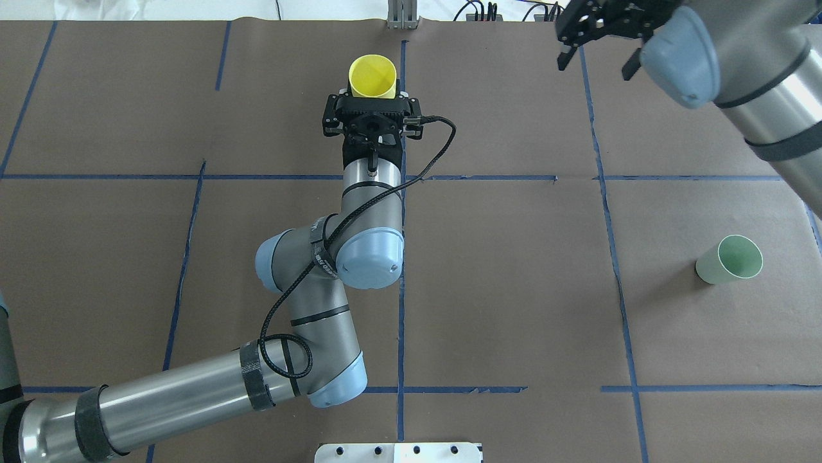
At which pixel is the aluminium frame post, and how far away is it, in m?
(402, 15), 0.993 m
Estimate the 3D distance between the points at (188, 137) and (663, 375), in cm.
100.8
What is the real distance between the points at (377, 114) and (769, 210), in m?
0.830
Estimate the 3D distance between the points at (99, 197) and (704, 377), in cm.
115.7
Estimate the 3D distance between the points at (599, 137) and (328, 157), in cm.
56.1
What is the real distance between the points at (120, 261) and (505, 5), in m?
1.087
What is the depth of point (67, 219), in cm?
85.7
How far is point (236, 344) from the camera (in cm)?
78.0
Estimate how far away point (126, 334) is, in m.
0.788
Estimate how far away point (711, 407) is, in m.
0.754
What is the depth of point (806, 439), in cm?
73.6
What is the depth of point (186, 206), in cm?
86.7
